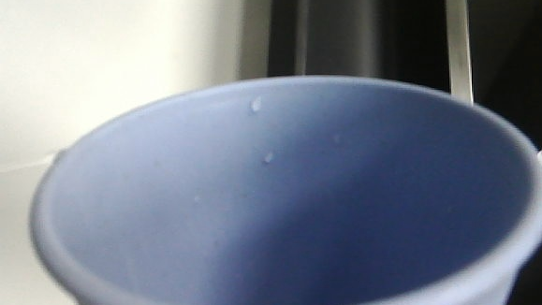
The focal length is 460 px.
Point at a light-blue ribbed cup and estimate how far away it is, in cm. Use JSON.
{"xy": [287, 254], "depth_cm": 13.5}
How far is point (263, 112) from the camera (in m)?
0.12
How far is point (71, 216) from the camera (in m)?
0.08
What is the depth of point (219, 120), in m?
0.11
